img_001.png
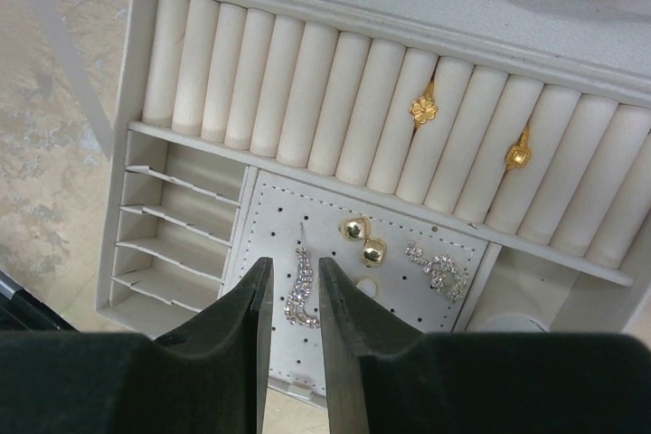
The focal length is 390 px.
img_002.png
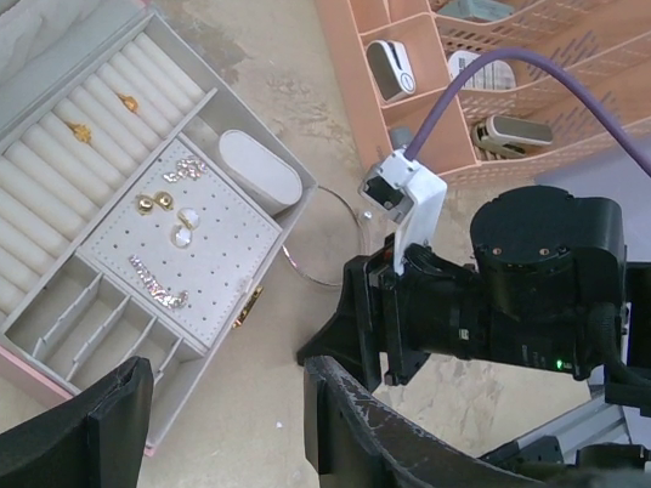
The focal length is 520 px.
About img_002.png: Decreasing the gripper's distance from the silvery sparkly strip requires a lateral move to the left.
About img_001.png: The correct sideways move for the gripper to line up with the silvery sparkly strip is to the right.
